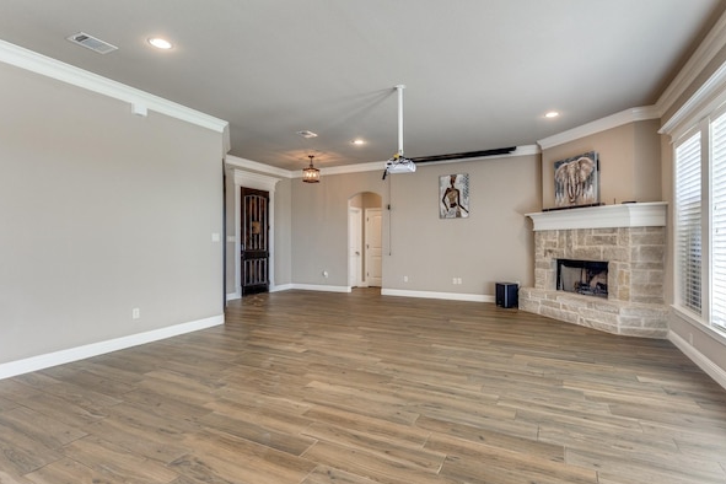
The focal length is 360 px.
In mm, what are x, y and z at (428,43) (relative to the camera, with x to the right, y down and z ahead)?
(580, -1762, 3227)

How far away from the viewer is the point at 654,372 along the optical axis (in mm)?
3351

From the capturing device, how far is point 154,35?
3.07m

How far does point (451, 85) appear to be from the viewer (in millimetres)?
4097

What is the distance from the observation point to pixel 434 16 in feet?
9.29

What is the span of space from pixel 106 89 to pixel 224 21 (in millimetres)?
2058

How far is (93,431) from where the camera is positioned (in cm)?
238

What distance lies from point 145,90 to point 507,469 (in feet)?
16.5

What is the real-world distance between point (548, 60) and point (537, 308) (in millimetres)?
3973

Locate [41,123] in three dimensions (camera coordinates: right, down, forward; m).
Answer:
(-3.11, -1.15, 3.56)

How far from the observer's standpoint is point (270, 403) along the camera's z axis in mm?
2774

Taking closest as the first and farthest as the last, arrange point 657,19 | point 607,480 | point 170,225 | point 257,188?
point 607,480, point 657,19, point 170,225, point 257,188

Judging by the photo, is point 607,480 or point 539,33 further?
point 539,33

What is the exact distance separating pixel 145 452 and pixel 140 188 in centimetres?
323

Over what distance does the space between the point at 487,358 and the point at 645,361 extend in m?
1.57

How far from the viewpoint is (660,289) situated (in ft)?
15.2

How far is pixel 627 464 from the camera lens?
199 cm

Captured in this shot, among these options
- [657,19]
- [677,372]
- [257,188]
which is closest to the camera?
[657,19]

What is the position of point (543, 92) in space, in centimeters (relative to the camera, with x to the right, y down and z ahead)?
(216, -178, 431)

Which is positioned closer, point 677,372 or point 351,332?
point 677,372

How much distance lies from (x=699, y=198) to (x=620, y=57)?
1.68 m

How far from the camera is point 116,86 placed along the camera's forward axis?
407cm

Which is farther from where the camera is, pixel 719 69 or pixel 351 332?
pixel 351 332
